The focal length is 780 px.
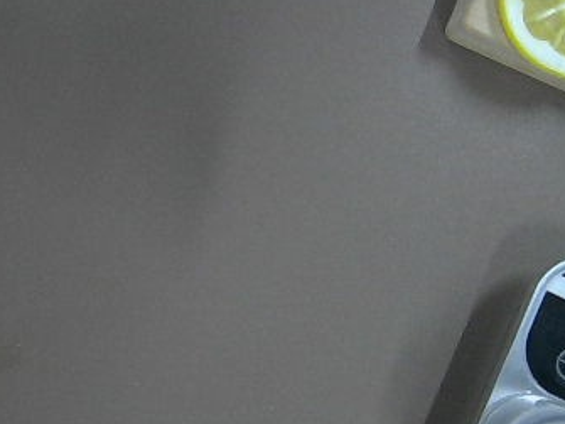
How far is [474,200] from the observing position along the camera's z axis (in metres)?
0.310

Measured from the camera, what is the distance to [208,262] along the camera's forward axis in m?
0.286

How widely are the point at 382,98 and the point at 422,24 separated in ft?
0.107

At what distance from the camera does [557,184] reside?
0.318 meters

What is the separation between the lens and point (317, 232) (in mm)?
296

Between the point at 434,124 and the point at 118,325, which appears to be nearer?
the point at 118,325

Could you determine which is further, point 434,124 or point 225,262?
point 434,124

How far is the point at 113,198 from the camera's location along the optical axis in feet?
0.919

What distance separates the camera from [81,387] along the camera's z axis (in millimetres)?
273

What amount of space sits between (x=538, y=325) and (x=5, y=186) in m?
0.196

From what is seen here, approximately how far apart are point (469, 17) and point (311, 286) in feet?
0.367

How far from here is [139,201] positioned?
0.282 metres

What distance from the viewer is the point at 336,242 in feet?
0.975

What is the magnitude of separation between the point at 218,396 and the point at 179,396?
0.014 m

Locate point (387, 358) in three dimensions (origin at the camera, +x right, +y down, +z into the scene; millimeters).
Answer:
(39, 55, 298)

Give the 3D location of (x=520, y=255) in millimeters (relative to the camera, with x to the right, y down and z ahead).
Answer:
(91, 17, 313)

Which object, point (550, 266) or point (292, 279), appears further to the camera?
point (550, 266)

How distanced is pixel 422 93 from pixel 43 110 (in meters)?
0.142

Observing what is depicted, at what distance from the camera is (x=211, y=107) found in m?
0.290

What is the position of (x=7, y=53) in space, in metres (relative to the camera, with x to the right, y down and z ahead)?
(-0.098, -0.057, 0.275)

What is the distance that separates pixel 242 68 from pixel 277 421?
0.429 feet
